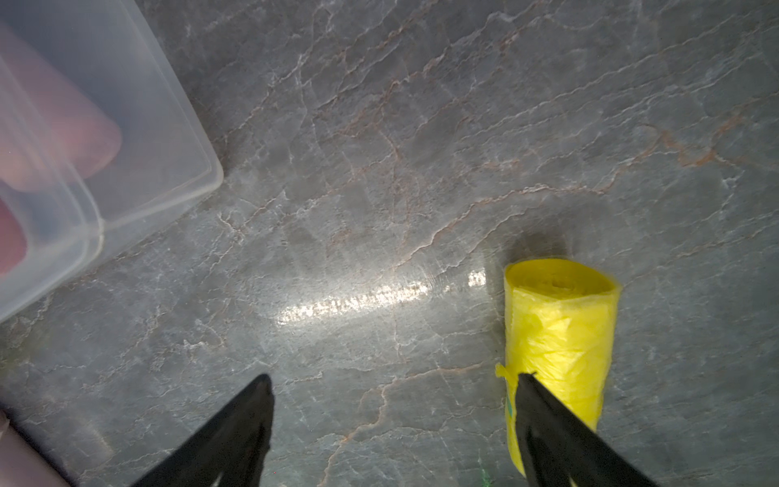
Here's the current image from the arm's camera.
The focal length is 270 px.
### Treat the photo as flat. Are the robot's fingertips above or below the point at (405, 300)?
below

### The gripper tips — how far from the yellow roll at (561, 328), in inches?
3.3 in

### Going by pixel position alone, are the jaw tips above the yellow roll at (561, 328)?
no

